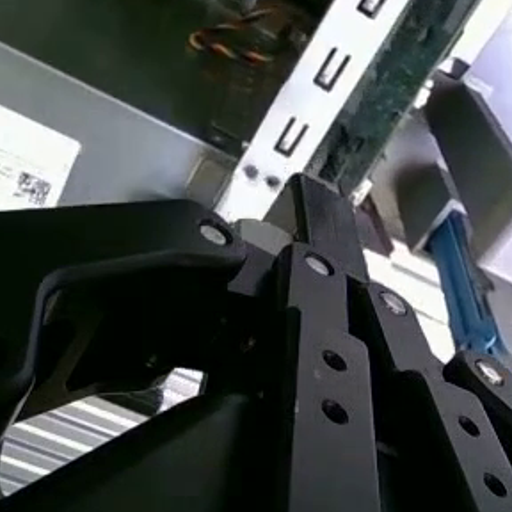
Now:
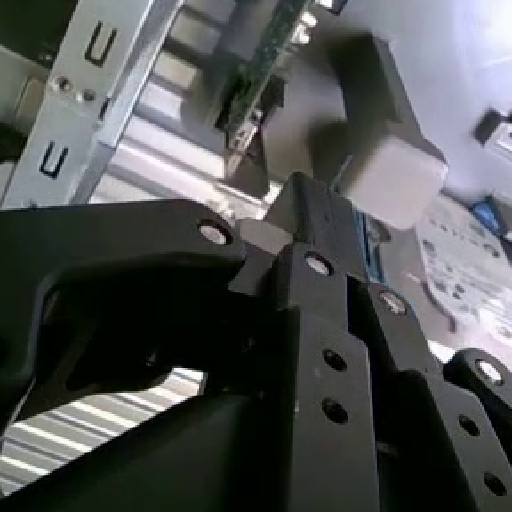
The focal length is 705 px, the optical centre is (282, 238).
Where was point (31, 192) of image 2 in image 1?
hidden
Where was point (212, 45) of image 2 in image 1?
hidden
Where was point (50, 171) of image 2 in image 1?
hidden
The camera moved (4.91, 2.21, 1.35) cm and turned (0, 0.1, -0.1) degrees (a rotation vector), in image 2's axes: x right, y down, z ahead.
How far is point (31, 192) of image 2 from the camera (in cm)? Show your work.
In image 1: hidden, so can't triangulate
Depth ≈ 20.5 cm
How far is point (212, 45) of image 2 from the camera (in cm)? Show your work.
In image 1: hidden, so can't triangulate
Depth ≈ 35.5 cm
